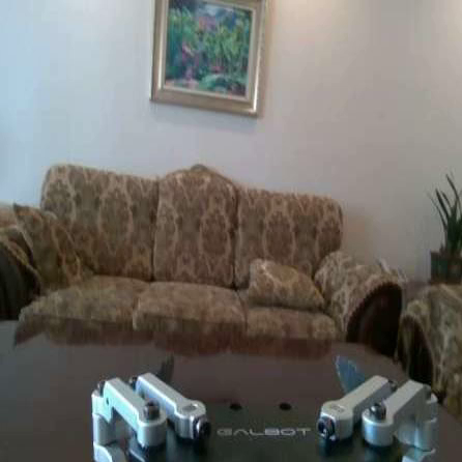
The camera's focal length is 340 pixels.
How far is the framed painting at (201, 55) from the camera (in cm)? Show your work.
True size ≈ 78.5 cm
Opposite edges: (154, 53), (261, 58)
Size in pixels = sqrt((261 - 154)^2 + (58 - 53)^2) = 107 px
Depth = focal length * true size / size in pixels = 340 * 78.5 / 107 = 249.4 cm
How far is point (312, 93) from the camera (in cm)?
258.5
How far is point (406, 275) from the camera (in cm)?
274.7
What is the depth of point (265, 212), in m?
2.326
